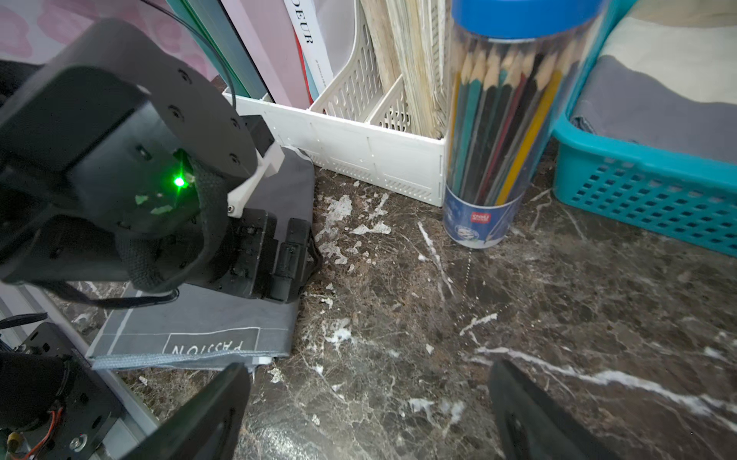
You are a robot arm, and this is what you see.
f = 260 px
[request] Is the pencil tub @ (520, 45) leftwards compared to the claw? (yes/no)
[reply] No.
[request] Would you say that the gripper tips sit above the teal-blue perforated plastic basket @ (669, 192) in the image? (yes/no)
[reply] No.
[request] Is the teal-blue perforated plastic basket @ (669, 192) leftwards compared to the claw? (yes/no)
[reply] No.
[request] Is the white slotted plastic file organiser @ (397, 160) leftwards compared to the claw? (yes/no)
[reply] No.
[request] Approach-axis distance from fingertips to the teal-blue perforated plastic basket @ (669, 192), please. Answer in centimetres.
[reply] 11.9 centimetres.
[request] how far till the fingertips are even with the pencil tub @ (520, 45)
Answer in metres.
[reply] 0.072 metres.
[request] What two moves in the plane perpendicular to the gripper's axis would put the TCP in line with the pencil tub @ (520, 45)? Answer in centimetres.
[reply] Right: 6.7 centimetres and up: 10.5 centimetres.
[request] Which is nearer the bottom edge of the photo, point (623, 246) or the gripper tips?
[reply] The gripper tips.
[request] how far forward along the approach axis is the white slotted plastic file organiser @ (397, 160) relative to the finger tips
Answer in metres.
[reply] 0.216 metres.
